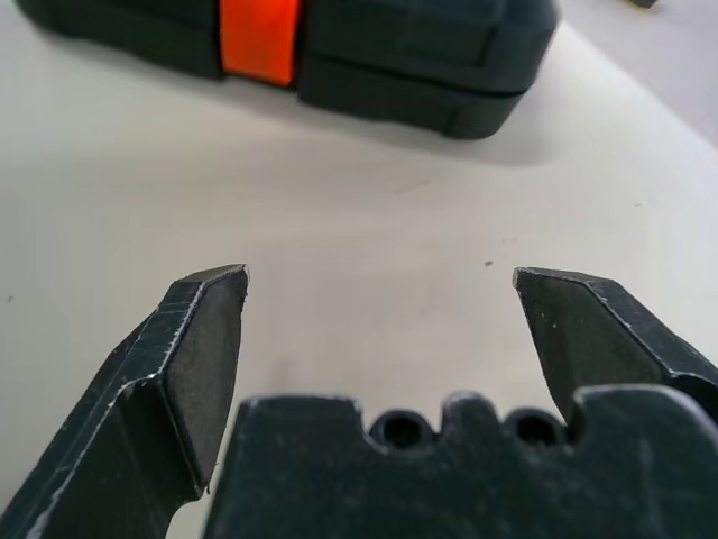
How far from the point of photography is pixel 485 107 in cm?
19.8

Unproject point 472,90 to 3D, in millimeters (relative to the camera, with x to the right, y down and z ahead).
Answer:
(51, -77, 193)

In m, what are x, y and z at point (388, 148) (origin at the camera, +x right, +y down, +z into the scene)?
(0.015, -0.053, 0.199)

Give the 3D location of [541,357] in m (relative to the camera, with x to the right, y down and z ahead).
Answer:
(0.040, 0.019, 0.095)

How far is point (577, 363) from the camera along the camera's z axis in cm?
7.9

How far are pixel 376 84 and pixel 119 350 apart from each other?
0.163 metres

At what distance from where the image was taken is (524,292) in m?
0.102

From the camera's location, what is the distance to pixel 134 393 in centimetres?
5.7

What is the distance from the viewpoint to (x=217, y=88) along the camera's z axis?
0.198m

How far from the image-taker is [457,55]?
18.1 cm

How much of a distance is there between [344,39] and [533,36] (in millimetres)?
78

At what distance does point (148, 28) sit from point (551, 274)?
18.9 cm

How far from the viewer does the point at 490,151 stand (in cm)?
21.4

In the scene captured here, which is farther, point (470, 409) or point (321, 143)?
point (321, 143)

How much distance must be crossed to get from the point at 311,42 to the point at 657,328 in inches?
6.49

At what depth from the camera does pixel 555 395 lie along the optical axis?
0.088 meters

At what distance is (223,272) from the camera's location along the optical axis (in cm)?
9.1

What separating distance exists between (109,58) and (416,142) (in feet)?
0.470

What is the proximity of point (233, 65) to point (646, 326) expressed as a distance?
18.3 centimetres

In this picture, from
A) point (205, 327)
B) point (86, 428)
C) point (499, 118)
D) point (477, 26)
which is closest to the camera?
point (86, 428)

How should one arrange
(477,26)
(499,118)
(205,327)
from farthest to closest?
1. (499,118)
2. (477,26)
3. (205,327)

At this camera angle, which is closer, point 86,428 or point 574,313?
point 86,428

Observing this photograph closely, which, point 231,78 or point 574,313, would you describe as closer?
point 574,313
